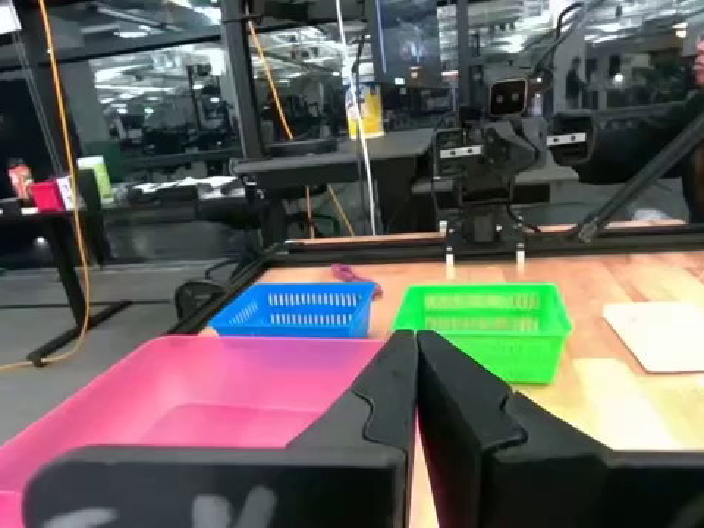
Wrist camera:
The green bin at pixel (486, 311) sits 497 mm from the camera.
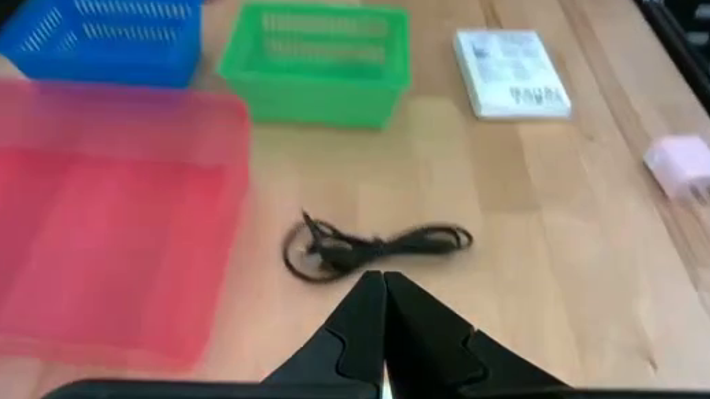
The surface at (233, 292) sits 295 mm from the camera.
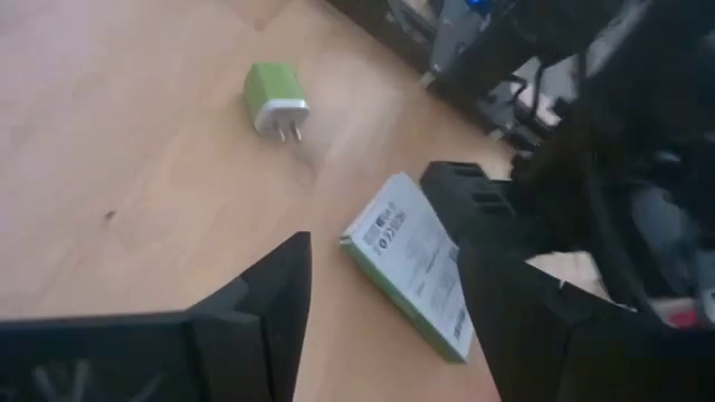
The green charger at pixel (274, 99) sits 229 mm from the camera.
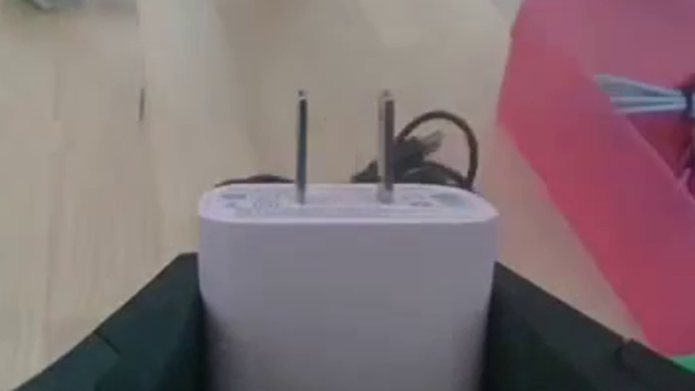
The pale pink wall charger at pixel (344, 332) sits 88 mm from the camera.
